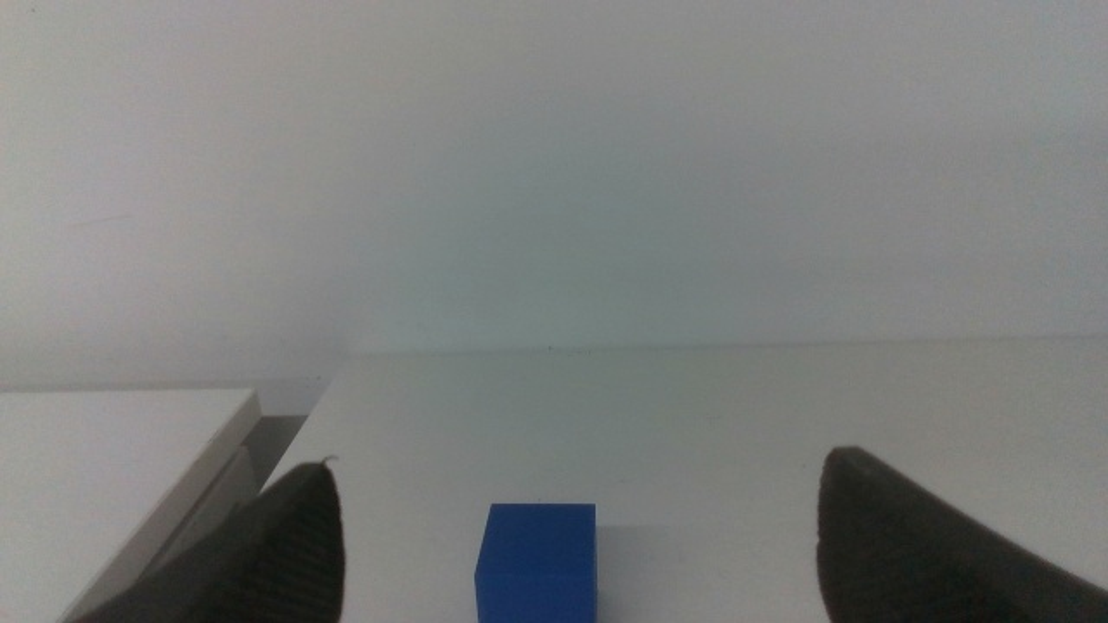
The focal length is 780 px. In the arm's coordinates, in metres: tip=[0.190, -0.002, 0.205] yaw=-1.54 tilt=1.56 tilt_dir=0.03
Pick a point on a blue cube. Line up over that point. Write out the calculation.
Blue cube: at (539, 558)
Spot straight below the gripper: below the picture
Offset right in the picture ≈ -0.014 m
Offset up in the picture ≈ 0.181 m
Picture right, in the arm's axes = (cos(yaw), sin(yaw)) = (cos(-1.54), sin(-1.54)) = (0.031, -1.000)
Picture up, in the arm's axes = (-sin(yaw), cos(yaw)) = (1.000, 0.031)
Move = offset right × picture right + offset up × picture up = -0.014 × (0.031, -1.000) + 0.181 × (1.000, 0.031) = (0.181, 0.020) m
New position = tip + move = (0.190, -0.002) + (0.181, 0.020) = (0.371, 0.018) m
Distance to move = √(0.181² + 0.020²) = 0.182 m
Lined up to begin with (within 0.02 m)? 0.182 ≥ 0.02, so no
